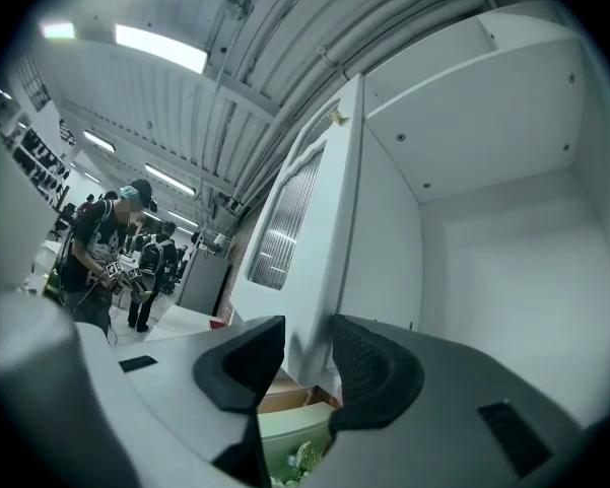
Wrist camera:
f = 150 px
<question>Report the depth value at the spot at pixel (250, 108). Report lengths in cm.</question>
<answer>111.5 cm.</answer>
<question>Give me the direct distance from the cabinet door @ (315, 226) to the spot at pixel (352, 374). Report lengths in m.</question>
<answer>About 0.122 m apart.</answer>
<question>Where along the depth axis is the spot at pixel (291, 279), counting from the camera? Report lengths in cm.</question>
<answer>I'd say 13.9 cm.</answer>
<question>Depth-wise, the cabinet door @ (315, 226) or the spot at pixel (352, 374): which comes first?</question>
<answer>The spot at pixel (352, 374).</answer>
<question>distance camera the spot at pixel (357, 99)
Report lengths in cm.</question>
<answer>It's roughly 21.4 cm from the lens.</answer>
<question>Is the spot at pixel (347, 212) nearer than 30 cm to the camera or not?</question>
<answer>Yep.</answer>
